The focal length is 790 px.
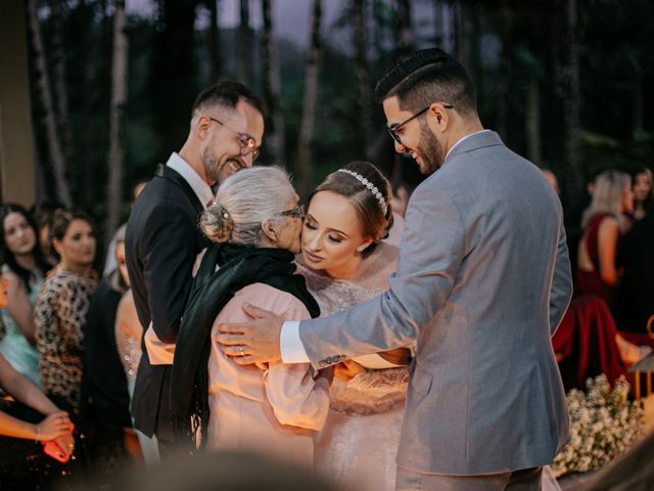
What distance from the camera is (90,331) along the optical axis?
14.9 feet

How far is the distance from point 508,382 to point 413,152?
78 cm

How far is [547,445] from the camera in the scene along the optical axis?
234 centimetres

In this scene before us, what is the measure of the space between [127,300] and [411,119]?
7.56 ft

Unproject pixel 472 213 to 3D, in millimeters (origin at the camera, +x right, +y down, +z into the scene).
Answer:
(414, -92, 2240)

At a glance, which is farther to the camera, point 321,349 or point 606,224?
point 606,224

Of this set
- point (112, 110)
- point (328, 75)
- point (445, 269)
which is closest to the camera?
point (445, 269)

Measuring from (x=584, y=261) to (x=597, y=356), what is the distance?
95cm

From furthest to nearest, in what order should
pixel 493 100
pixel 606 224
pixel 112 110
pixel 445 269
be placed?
pixel 493 100 → pixel 112 110 → pixel 606 224 → pixel 445 269

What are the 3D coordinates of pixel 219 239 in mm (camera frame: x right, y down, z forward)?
(-349, -18, 2551)

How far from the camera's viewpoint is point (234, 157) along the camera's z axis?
10.5 feet

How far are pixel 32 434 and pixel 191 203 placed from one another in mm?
1223

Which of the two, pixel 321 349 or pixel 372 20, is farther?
pixel 372 20

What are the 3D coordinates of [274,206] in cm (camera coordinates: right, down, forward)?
(-17, -13, 254)

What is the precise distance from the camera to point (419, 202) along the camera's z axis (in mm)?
2287

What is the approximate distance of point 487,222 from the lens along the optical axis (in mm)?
2246

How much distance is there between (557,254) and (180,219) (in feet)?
4.37

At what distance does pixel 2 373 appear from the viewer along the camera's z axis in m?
3.46

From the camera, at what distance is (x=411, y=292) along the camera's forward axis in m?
2.24

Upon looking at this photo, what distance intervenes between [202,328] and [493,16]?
21.5m

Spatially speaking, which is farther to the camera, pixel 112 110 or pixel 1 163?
pixel 112 110

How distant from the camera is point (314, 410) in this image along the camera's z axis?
2.45 metres

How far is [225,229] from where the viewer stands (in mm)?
2525
